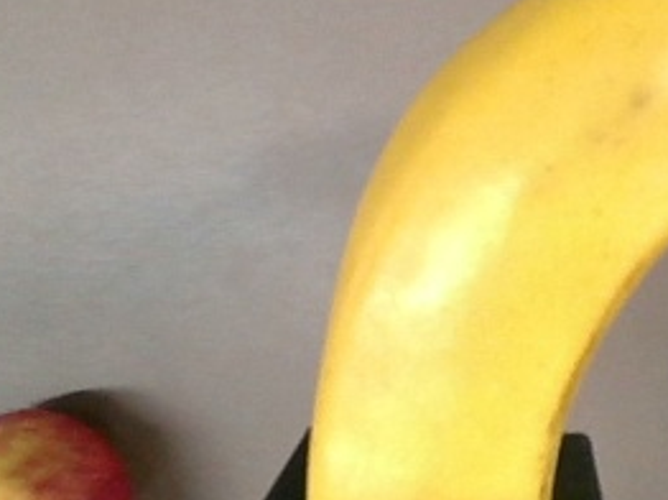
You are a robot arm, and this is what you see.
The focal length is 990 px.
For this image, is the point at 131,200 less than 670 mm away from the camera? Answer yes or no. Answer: yes
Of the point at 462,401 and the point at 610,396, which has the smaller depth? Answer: point at 462,401
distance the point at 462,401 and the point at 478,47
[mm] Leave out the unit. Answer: 44
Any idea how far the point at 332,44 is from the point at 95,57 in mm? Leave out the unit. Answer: 82
